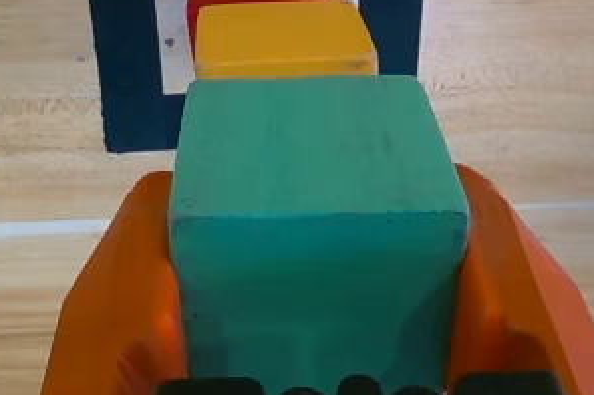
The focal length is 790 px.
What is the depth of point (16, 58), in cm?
24.5
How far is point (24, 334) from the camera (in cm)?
29.9
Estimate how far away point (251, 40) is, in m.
0.17
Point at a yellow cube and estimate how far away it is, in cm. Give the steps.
Position in the image: (249, 38)
Endpoints: (196, 42), (371, 37)
Apparent size = sqrt((371 - 196)^2 + (42 - 37)^2) = 175 px
True size: about 3.8 cm
Distance = focal length * true size / apparent size = 790 * 3.8 / 175 = 17.2 cm
